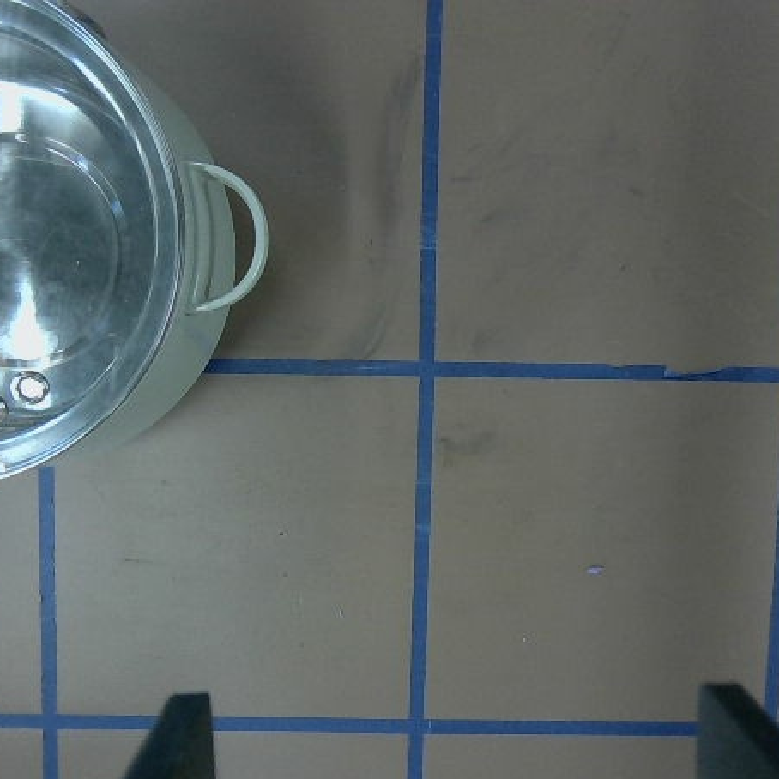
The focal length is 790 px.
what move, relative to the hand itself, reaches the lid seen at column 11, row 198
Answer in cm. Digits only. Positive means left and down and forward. (20.5, -14.4, 25.6)
